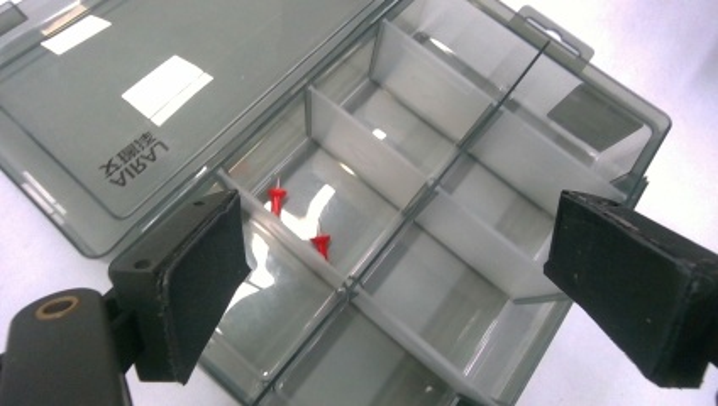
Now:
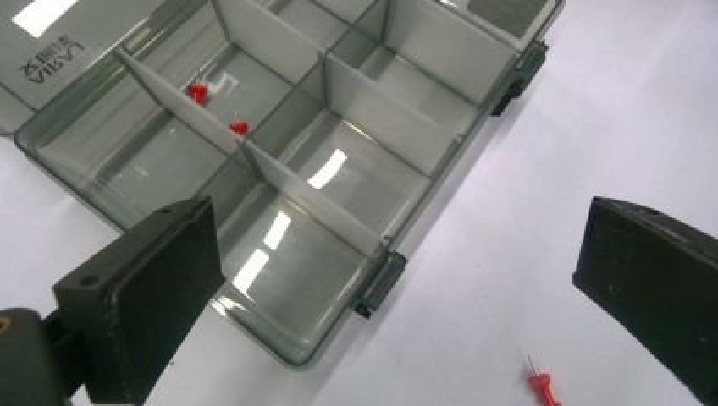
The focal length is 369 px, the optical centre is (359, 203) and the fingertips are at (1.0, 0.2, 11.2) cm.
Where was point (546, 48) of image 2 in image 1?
[646, 184]
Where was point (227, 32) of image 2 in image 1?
[310, 127]
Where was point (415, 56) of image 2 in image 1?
[495, 164]
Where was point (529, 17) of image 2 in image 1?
[616, 137]
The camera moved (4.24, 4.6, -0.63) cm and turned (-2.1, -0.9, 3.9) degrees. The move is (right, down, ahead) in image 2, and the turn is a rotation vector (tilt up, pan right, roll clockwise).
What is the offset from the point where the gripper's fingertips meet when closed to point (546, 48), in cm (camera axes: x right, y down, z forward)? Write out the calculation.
In image 1: (646, 184)
Lens distortion: small
With the camera's turn undone = (646, 184) rotated by (2.1, 0.9, -3.9) degrees = (654, 150)
Shift in x = 654 - 546 = 108 px
Pixels from centre = 654 - 359 = 295 px
Depth = (focal length · move right - pixels from centre · move ahead) / shift = (369 · 4.24 - 295 · (-0.63)) / 108 = (1564.56 - (-185.85)) / 108 = 1750.41 / 108 = 16.2 cm
Right of the camera = (x - centre x) · depth / focal length = (546 - 359) · 16.2 / 369 = 8.2 cm
Down from the camera = (y - centre y) · depth / focal length = (48 - 203) · 16.2 / 369 = -6.8 cm
Offset = (right, down, depth) - fingertips = (8.2, -6.8, 16.2) - (1.0, 0.2, 11.2) = (7.2, -7.0, 5.0) cm
Between the fingers? no
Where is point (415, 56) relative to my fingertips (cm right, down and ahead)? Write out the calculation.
In image 1: (495, 164)
Lens distortion: small
With the camera's turn undone = (495, 164) rotated by (2.1, 0.9, -3.9) degrees = (499, 141)
Shift in y = 141 - 56 = 85 px
Pixels from centre = 141 - 203 = -62 px
Depth = (focal length · move down - pixels from centre · move ahead) / shift = (369 · 4.6 - (-62) · (-0.63)) / 85 = (1697.4 - 39.06) / 85 = 1658.34 / 85 = 19.5 cm
Right of the camera = (x - centre x) · depth / focal length = (415 - 359) · 19.5 / 369 = 3.0 cm
Down from the camera = (y - centre y) · depth / focal length = (56 - 203) · 19.5 / 369 = -7.8 cm
Offset = (right, down, depth) - fingertips = (3.0, -7.8, 19.5) - (1.0, 0.2, 11.2) = (2.0, -8.0, 8.3) cm
Between the fingers? no
